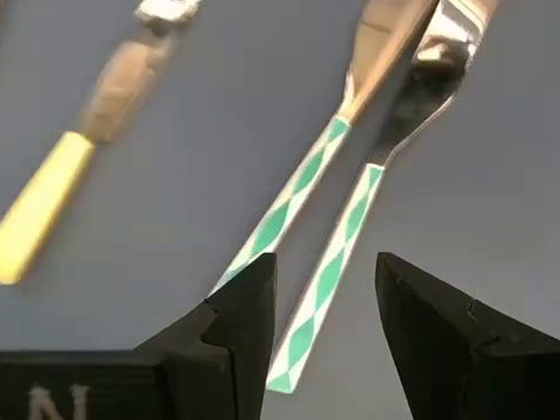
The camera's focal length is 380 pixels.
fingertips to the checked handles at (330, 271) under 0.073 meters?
Yep
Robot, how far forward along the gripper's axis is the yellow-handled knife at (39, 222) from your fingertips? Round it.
~0.07 meters
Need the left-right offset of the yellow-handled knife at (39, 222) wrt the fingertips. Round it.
Left: 0.14 meters
